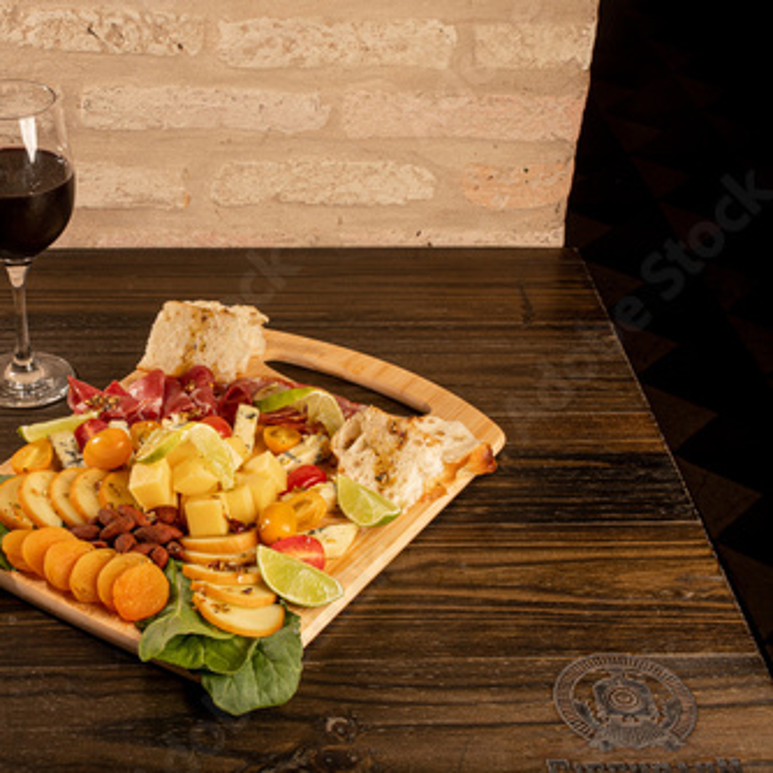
Question: Is the separation between the wine glass and the camera under 900 millimeters? Answer yes or no.
Answer: No

Question: Determine the distance from the lime slice at (308, 406) to the wine glass at (15, 214).
Answer: 226 millimeters

Question: Give the depth of the wooden serving board relative to the camera.
Answer: 1064 millimeters

